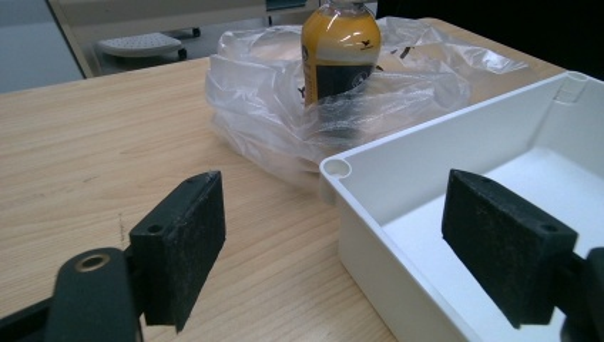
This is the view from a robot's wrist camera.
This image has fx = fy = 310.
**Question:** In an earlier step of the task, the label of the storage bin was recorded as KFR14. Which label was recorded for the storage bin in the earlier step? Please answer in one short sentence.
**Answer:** The label recorded for the storage bin was KFR14.

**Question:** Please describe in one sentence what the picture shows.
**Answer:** The picture shows two black gripper fingers above a light wooden table that holds an open white bin and a bottle with a yellow and dark label in a clear plastic bag.

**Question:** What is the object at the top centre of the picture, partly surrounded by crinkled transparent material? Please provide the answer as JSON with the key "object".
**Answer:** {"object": "bottle"}

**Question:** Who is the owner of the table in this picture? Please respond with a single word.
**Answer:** Unknown

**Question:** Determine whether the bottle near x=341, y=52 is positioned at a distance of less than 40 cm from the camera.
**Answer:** yes

